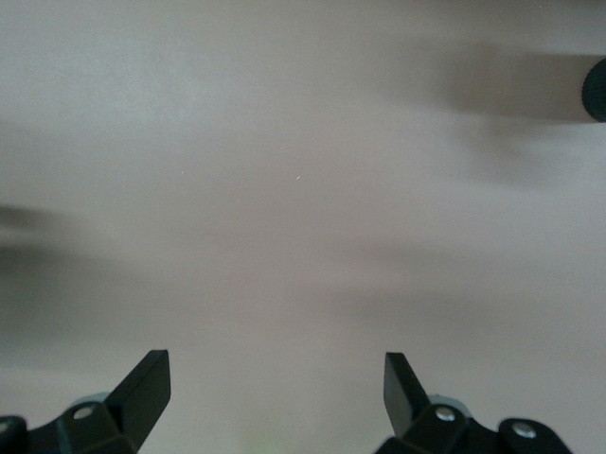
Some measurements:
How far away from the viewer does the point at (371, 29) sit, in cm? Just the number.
51.2
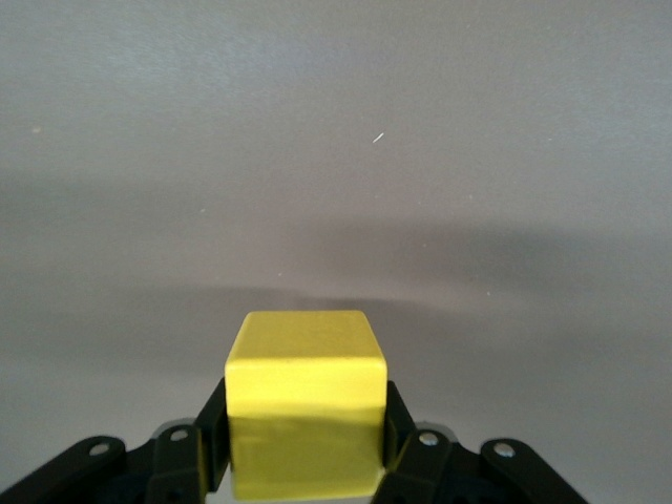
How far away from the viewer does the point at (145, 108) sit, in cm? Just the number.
19.4
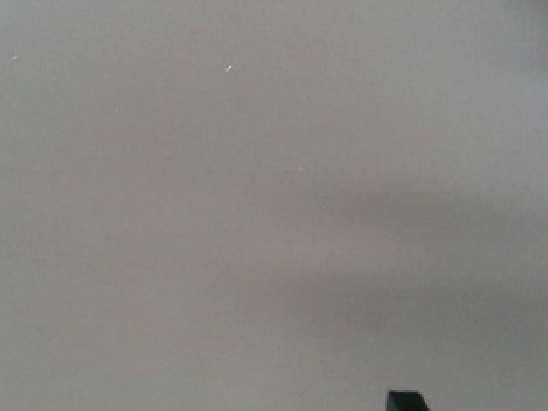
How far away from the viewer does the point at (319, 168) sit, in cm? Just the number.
57.2
